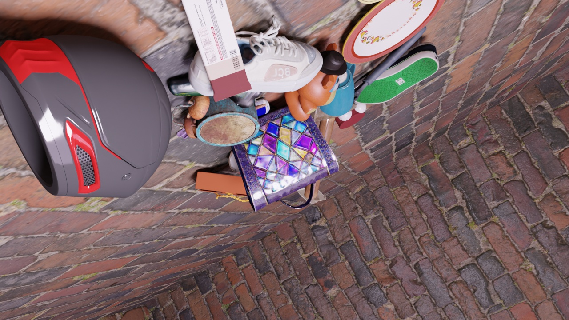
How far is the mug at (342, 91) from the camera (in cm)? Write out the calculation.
Endpoints: (355, 65), (325, 113)
Real span ~ 12.6 cm
Span in the image = sqrt((355 - 325)**2 + (113 - 65)**2) = 57 px
Focal length ~ 410 px
Distance = focal length * real span / span in the image = 410 * 12.6 / 57 = 90.6 cm
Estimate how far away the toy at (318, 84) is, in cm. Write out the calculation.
Endpoints: (343, 56), (291, 114)
Real span ~ 14.9 cm
Span in the image = sqrt((343 - 291)**2 + (114 - 56)**2) = 78 px
Distance = focal length * real span / span in the image = 410 * 14.9 / 78 = 78.3 cm
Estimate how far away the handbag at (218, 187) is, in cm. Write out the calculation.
Endpoints: (195, 183), (245, 190)
Real span ~ 13.6 cm
Span in the image = sqrt((245 - 195)**2 + (190 - 183)**2) = 50 px
Distance = focal length * real span / span in the image = 410 * 13.6 / 50 = 111.5 cm
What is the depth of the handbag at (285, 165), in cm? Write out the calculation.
Endpoints: (240, 173), (321, 133)
Real span ~ 20.3 cm
Span in the image = sqrt((321 - 240)**2 + (173 - 133)**2) = 90 px
Distance = focal length * real span / span in the image = 410 * 20.3 / 90 = 92.5 cm
